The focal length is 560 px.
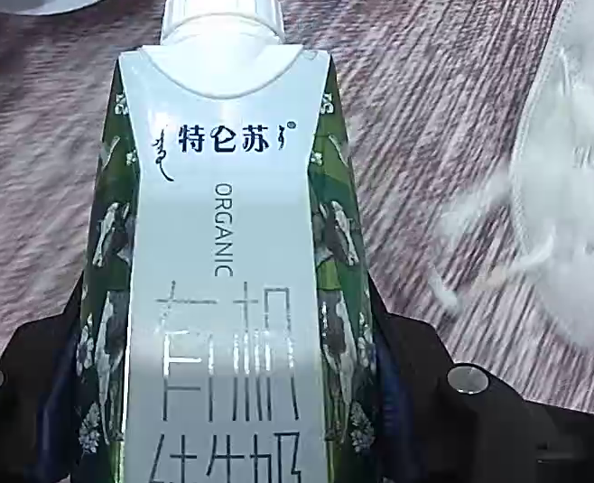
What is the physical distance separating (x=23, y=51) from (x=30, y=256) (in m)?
0.075

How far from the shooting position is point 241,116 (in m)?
0.102

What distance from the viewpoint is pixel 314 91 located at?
107 mm

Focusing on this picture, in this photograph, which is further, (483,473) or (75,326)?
(75,326)

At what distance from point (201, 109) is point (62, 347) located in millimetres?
50

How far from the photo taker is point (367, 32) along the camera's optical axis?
0.606 ft

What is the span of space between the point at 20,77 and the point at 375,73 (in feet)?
0.387

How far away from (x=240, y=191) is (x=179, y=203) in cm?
1.1

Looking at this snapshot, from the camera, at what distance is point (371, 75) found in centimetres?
17.7

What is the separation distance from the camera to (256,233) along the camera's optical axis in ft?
0.304

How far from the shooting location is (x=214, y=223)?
9.2 cm

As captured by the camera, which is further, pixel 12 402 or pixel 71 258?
pixel 71 258

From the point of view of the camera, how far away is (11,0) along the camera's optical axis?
146 millimetres

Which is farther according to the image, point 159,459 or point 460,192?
point 460,192

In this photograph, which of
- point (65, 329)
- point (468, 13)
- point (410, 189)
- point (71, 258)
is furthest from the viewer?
point (468, 13)

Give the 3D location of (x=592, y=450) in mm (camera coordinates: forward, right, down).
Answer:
(70, 44, 32)

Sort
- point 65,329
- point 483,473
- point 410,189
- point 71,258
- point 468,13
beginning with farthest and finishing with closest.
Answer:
1. point 468,13
2. point 410,189
3. point 71,258
4. point 65,329
5. point 483,473

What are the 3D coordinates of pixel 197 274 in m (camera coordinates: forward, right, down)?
(0.088, -0.016, 0.005)

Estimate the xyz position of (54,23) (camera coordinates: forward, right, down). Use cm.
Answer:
(16.9, -8.4, -7.4)

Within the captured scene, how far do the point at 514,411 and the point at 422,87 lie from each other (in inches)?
5.12

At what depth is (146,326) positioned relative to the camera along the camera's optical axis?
0.084 meters

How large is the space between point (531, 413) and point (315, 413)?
0.105 feet

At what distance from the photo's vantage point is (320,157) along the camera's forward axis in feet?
0.332
